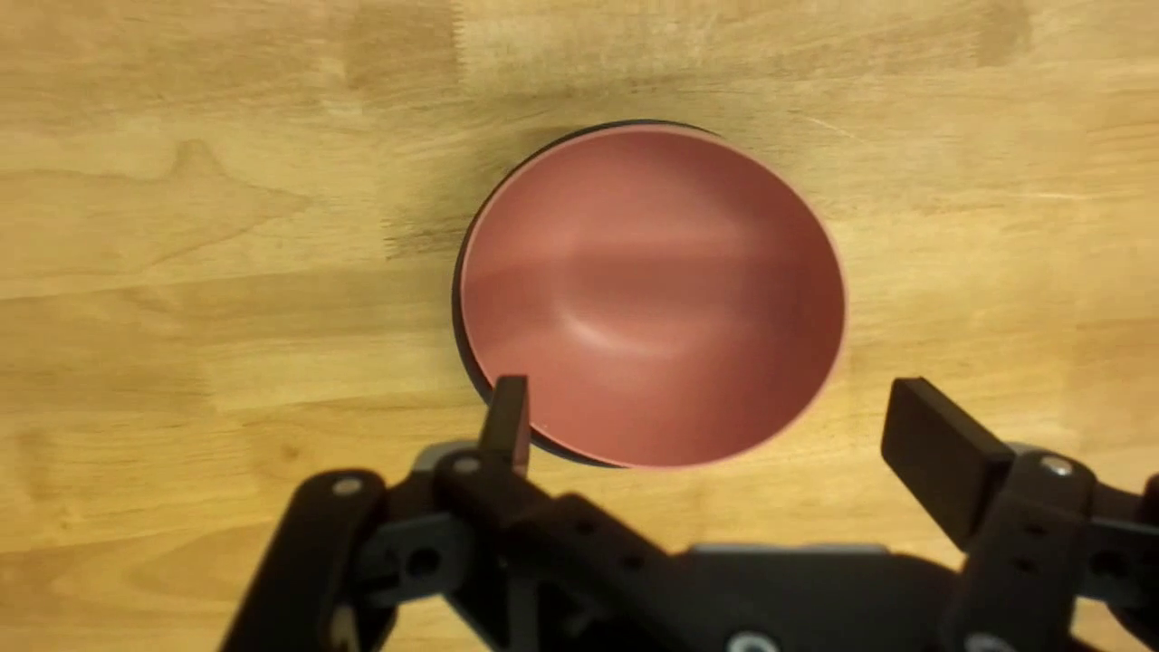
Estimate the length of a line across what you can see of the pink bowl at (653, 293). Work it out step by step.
Real size ≈ 16.2 cm
Edge pixels: (649, 122), (649, 467)
Size in pixels = 467 - 122 = 345 px
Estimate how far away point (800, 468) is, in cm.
43.4
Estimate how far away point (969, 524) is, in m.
0.13
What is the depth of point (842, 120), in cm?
36.1
